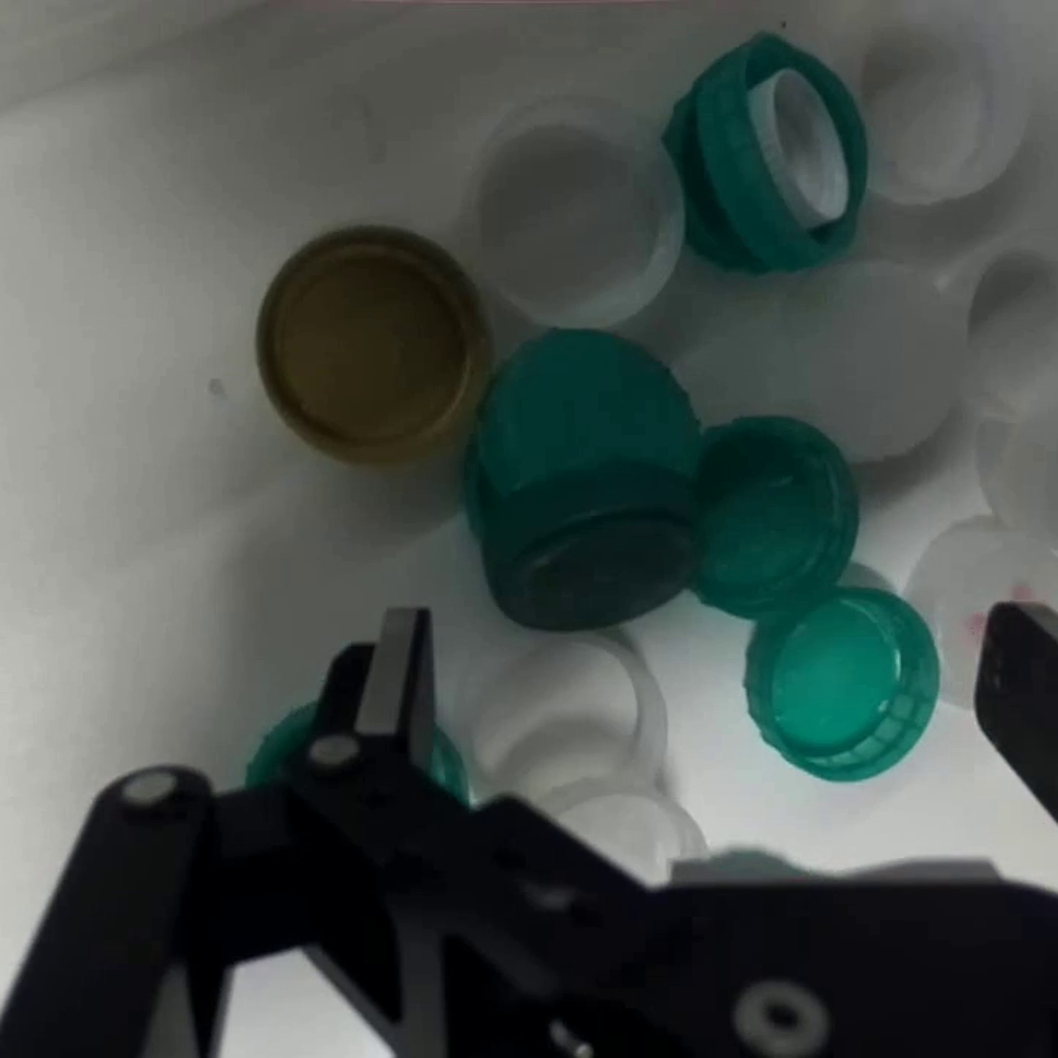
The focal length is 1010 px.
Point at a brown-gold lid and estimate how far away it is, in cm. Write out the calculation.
Position in the image: (373, 328)
Edges: (373, 228), (373, 463)
Apparent size = 463 - 228 = 235 px
Physical size ~ 4.0 cm
Depth = focal length * physical size / apparent size = 1010 * 4.0 / 235 = 17.2 cm
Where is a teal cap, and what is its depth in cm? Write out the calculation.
Position in the image: (844, 659)
Edges: (759, 726), (933, 647)
Apparent size = sqrt((933 - 759)**2 + (726 - 647)**2) = 191 px
Physical size ~ 4.1 cm
Depth = focal length * physical size / apparent size = 1010 * 4.1 / 191 = 21.7 cm
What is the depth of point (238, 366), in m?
0.176
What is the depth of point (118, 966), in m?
0.083
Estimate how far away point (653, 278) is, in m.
0.188
